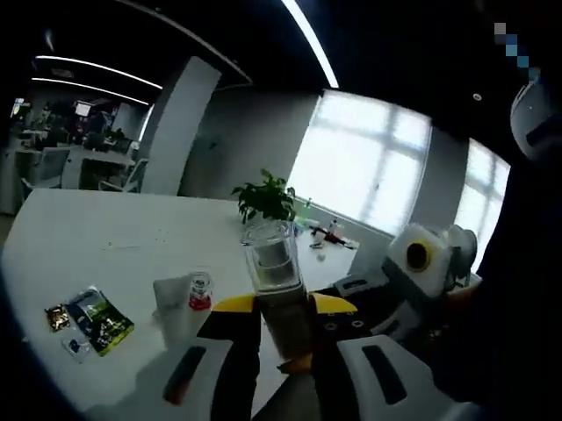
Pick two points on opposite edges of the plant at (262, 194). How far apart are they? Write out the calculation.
Physical size ≈ 37.3 cm
Opposite edges: (238, 196), (294, 193)
Size in pixels = √((294 - 238)² + (196 - 193)²) = 56 px
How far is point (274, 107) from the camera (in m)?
2.787
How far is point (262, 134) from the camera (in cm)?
286.3
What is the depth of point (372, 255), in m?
2.135
